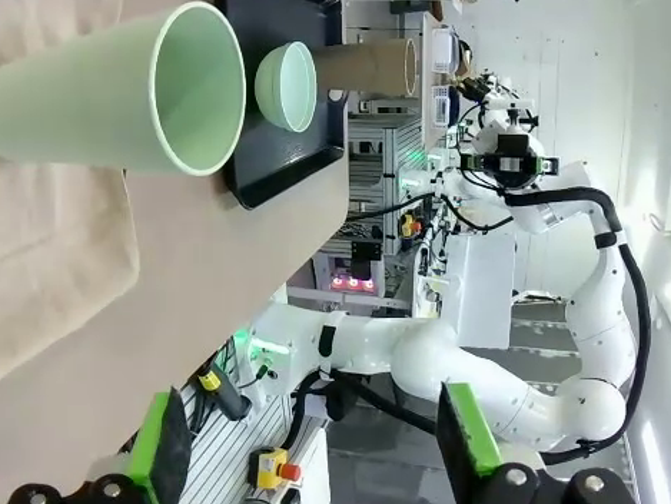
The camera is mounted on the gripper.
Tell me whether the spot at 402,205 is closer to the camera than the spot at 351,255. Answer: Yes.
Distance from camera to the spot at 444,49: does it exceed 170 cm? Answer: Yes.
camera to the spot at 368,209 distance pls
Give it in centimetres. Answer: 248 cm.
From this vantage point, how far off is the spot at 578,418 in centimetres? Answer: 83 cm.
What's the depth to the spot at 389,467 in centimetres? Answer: 375 cm.
